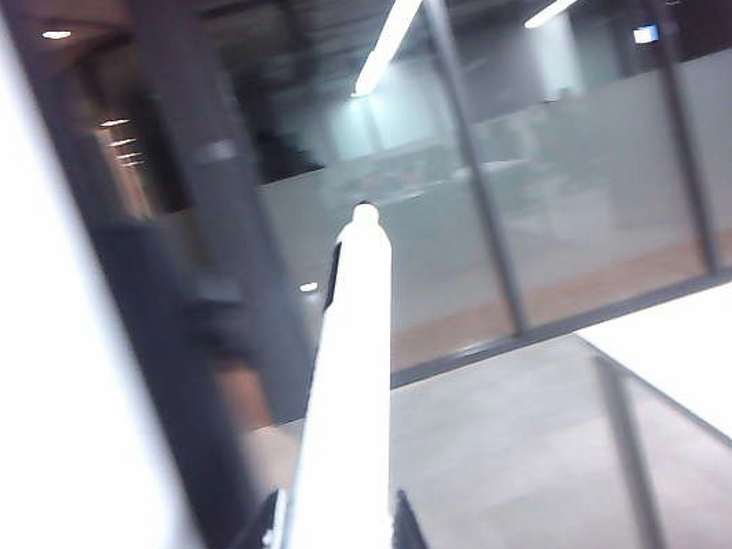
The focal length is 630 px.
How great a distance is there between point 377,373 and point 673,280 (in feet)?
10.645

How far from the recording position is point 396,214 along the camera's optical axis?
9.495 ft

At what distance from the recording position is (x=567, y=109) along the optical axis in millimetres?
2832

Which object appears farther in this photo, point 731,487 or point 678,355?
point 731,487

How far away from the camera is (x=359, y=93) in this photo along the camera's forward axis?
111.76 inches

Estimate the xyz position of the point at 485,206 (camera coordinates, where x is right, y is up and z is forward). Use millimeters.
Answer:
(561, 319, 2899)

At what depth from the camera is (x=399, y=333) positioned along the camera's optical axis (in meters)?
2.985

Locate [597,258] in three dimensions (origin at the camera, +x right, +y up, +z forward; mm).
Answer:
(1122, 77, 2987)

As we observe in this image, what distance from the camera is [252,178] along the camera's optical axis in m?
2.680

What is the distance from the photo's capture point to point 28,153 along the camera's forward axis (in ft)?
0.876

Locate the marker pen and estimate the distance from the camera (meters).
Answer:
(349, 385), 0.112 meters

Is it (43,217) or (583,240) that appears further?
(583,240)

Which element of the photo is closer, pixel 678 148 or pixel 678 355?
pixel 678 355

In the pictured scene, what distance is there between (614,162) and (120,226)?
2950 mm

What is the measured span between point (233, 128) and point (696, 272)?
2256 mm

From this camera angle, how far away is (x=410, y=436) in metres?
2.549

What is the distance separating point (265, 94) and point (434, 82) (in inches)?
30.29

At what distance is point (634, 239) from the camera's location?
296.2 cm
